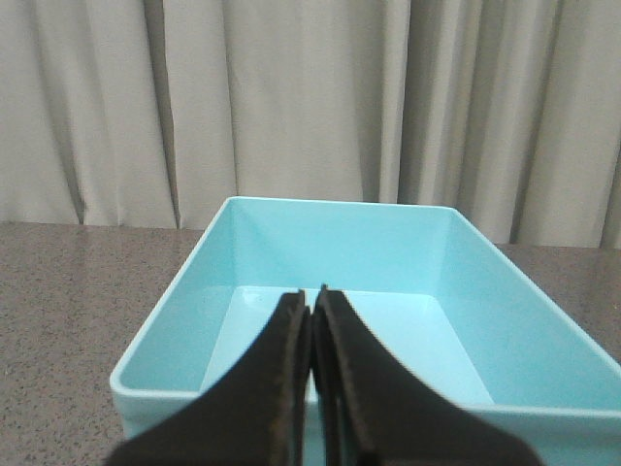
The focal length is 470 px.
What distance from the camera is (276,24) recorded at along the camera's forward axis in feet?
2.033

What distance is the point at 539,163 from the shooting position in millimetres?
699

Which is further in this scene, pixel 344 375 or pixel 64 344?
pixel 64 344

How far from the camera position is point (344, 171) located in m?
0.669

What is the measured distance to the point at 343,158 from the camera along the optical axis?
2.176 ft

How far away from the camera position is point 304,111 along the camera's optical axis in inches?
25.45

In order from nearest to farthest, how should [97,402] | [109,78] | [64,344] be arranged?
[97,402] < [64,344] < [109,78]

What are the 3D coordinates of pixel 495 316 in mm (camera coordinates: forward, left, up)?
(367, -141, -80)

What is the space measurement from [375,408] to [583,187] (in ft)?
2.379

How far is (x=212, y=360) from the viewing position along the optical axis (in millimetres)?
383

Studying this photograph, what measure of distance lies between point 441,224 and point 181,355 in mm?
301

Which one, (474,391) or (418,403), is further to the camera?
(474,391)

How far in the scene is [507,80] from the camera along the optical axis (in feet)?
2.135

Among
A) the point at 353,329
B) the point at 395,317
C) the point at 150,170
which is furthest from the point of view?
the point at 150,170

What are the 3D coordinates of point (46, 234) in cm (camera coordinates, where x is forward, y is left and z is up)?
(64.5, 35.7, -3.1)

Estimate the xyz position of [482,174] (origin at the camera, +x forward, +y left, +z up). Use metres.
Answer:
(0.697, -0.250, 0.054)

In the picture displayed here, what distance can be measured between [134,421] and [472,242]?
32.1cm

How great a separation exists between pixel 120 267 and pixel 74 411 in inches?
9.74

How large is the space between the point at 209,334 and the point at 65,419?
0.110 m

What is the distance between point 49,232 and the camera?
25.74 inches

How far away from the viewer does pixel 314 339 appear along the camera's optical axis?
118mm

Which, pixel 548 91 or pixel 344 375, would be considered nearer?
pixel 344 375

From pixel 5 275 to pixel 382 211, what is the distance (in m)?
0.415
